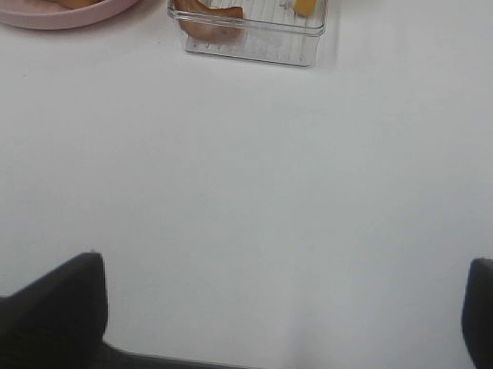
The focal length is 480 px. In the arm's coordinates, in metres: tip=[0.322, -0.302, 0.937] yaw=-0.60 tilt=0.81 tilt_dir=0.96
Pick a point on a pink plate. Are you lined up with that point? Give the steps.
Pink plate: pixel (12, 9)
Going straight down, the gripper lands at: (277, 352)
Gap right in the image ~ -0.242 m
Gap up in the image ~ 0.294 m
Image right, in the arm's axes = (cos(yaw), sin(yaw)) = (cos(-0.60), sin(-0.60)) = (0.825, -0.565)
Image up, in the arm's axes = (-sin(yaw), cos(yaw)) = (0.565, 0.825)
Move = gap right * image right + gap up * image up = -0.242 * (0.825, -0.565) + 0.294 * (0.565, 0.825) = (-0.034, 0.379) m
Goal = tip + move = (0.322, -0.302) + (-0.034, 0.379) = (0.288, 0.077) m
Length of the move = sqrt((-0.034)**2 + 0.379**2) = 0.381 m
Lined up (within 0.02 m)? 0.381 >= 0.02, so no
